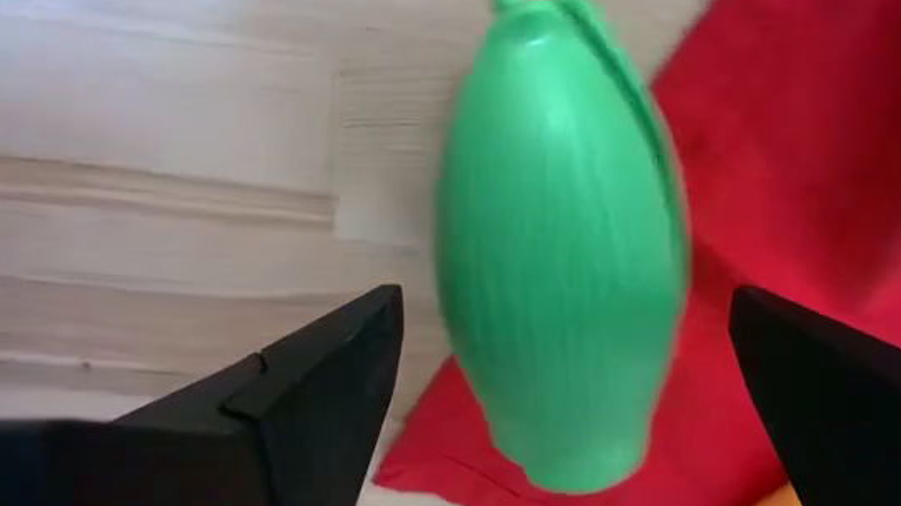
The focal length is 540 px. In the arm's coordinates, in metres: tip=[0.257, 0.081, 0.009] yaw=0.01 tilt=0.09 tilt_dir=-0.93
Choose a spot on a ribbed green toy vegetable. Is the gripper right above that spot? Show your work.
Ribbed green toy vegetable: pixel (562, 225)
Spot straight below the gripper: (579, 313)
Error right in the image: about -0.006 m
Error up in the image: about 0.028 m
Image right, in the arm's axes = (cos(yaw), sin(yaw)) = (cos(0.01), sin(0.01)) = (1.000, 0.010)
Image up, in the arm's axes = (-sin(yaw), cos(yaw)) = (-0.010, 1.000)
Move = error right * image right + error up * image up = -0.006 * (1.000, 0.010) + 0.028 * (-0.010, 1.000) = (-0.006, 0.028) m
New position = tip + move = (0.257, 0.081) + (-0.006, 0.028) = (0.251, 0.109) m
Length of the move = sqrt((-0.006)^2 + 0.028^2) = 0.029 m
Lined up (within 0.02 m)? 0.029 >= 0.02, so no
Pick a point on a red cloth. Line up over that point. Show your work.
Red cloth: pixel (871, 188)
Spot straight below the gripper: (579, 313)
Error right in the image: about 0.072 m
Error up in the image: about 0.017 m
Image right, in the arm's axes = (cos(yaw), sin(yaw)) = (cos(0.01), sin(0.01)) = (1.000, 0.010)
Image up, in the arm's axes = (-sin(yaw), cos(yaw)) = (-0.010, 1.000)
Move = error right * image right + error up * image up = 0.072 * (1.000, 0.010) + 0.017 * (-0.010, 1.000) = (0.072, 0.018) m
New position = tip + move = (0.257, 0.081) + (0.072, 0.018) = (0.329, 0.099) m
Length of the move = sqrt(0.072^2 + 0.018^2) = 0.074 m
Lined up before the move (within 0.02 m)? 0.074 >= 0.02, so no
